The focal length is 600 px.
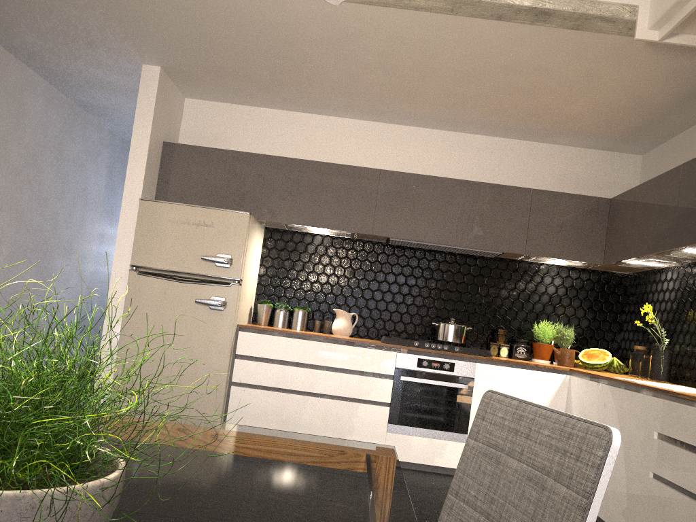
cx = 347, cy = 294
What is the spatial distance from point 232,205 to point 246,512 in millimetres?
4047

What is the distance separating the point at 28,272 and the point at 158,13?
9.14 feet

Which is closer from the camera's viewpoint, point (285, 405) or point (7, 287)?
point (285, 405)

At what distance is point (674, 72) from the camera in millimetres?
3550

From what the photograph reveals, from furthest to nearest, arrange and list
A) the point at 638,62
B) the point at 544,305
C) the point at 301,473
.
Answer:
the point at 544,305 → the point at 638,62 → the point at 301,473

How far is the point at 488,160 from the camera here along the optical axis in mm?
5095

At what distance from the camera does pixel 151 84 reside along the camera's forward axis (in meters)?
4.52

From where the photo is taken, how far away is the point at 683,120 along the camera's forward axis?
4235 mm

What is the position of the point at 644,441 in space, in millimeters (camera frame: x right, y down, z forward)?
(1567, 780, 3186)

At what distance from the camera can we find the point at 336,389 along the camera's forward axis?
4.42 metres

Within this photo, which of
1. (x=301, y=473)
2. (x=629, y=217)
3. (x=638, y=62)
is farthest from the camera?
(x=629, y=217)

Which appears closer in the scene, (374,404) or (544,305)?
(374,404)

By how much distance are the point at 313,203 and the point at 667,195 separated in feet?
8.13

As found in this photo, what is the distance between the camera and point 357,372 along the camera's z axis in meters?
4.45

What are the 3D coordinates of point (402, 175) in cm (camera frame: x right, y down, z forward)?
(43, -93, 474)

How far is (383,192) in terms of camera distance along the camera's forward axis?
4.74 m

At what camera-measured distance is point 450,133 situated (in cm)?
511

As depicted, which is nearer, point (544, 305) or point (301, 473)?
point (301, 473)

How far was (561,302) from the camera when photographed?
16.5ft

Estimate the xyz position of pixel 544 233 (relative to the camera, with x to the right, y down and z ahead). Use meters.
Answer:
(1.54, -0.47, 4.71)

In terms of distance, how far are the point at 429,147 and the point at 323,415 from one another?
2404 mm

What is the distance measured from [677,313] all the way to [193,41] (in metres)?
3.77

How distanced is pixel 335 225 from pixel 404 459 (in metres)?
1.85
